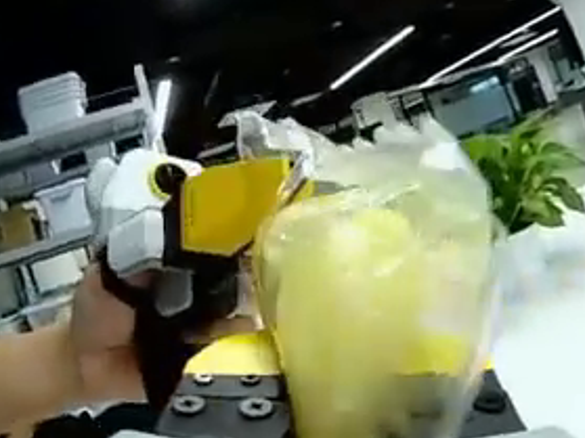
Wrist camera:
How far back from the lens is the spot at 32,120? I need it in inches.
roughly 88.6 inches
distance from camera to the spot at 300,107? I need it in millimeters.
roughly 5253 millimeters
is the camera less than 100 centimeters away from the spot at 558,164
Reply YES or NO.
YES
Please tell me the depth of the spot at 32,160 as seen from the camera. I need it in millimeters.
roughly 2460 millimeters
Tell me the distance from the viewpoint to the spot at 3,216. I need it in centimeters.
roughly 209.7 centimeters
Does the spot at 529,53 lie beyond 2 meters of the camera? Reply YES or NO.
YES
